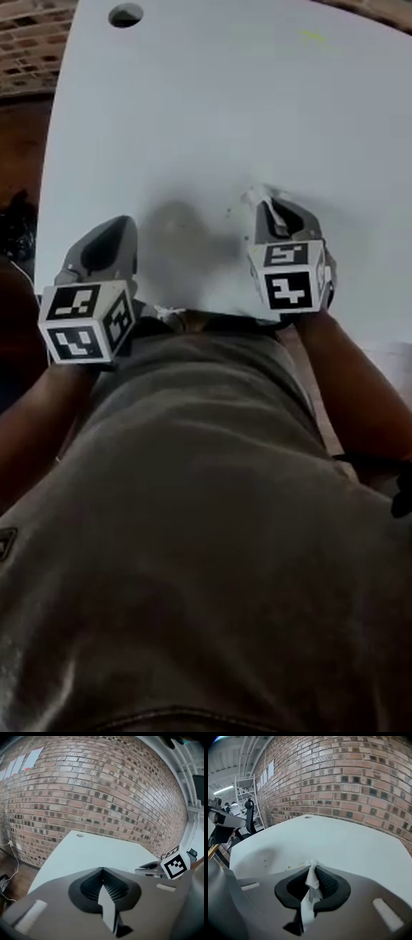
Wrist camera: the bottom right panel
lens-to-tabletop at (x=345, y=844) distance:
7.3 inches
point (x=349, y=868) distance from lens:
4.5 inches
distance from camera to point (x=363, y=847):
6.4 inches
